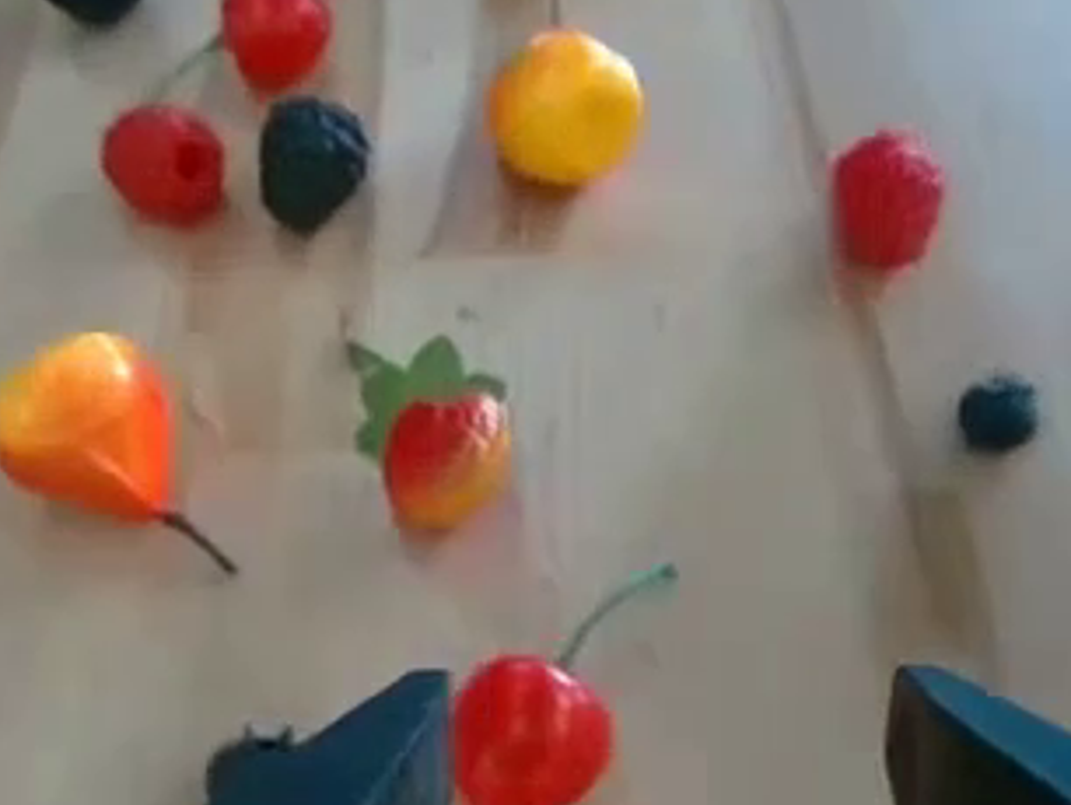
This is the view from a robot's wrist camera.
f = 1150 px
To be horizontally centred in the wrist-camera photo, does the red cherry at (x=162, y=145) need to move right or left? right
Compared with 0.05 meters, is the dark berry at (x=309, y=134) wider? Write 1 for yes and 0 for no. 0
Without touching the camera, which way should the dark berry be moved sideways so that it's centred horizontally in the frame? right
